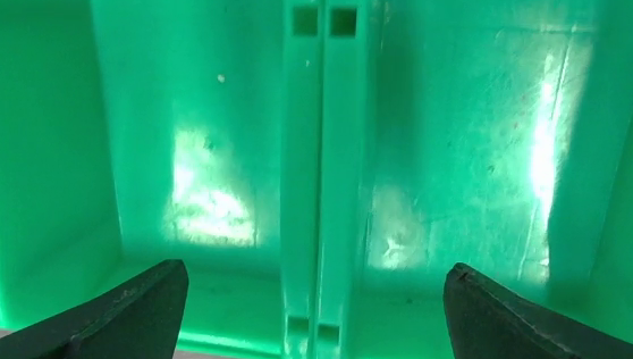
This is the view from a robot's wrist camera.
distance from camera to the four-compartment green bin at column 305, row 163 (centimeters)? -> 15.1 centimeters
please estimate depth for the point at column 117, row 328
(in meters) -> 0.100 meters
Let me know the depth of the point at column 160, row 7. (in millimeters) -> 206 millimeters
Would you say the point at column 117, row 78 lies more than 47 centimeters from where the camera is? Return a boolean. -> false
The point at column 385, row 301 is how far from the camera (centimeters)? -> 22.2 centimeters
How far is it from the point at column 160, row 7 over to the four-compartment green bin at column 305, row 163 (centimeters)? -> 10.5 centimeters
